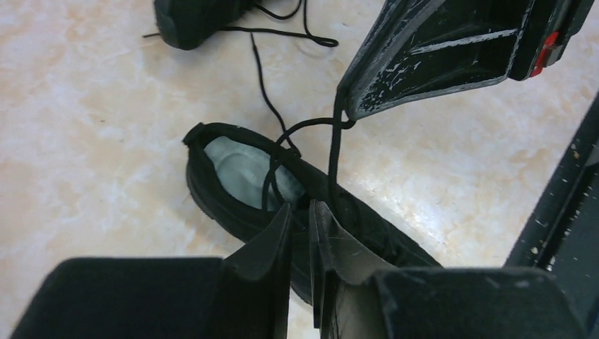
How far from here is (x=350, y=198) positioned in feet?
0.784

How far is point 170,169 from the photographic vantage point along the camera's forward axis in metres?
0.312

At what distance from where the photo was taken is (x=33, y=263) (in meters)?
0.280

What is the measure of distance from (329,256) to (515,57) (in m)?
0.130

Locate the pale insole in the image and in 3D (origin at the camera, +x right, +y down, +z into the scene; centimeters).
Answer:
(241, 166), at (-5.3, -0.3, 25.7)

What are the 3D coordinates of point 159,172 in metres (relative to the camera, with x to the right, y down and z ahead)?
(-0.148, 0.003, 0.311)

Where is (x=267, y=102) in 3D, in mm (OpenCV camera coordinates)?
(-41, -75, 337)

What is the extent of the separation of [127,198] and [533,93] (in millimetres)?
483

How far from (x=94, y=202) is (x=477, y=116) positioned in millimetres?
428

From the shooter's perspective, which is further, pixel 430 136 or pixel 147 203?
pixel 430 136

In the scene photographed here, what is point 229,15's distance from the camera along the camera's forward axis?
30.4 centimetres

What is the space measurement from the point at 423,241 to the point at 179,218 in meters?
0.252

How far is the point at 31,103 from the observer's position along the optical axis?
314 mm

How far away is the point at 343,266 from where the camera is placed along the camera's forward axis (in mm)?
74

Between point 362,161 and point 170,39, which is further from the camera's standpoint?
point 362,161

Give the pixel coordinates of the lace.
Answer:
(305, 123)

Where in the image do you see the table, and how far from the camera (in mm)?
(85,127), 313 mm

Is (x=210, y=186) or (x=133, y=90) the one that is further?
(x=133, y=90)

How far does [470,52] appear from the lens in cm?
14.6

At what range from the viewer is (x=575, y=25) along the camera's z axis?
129 millimetres
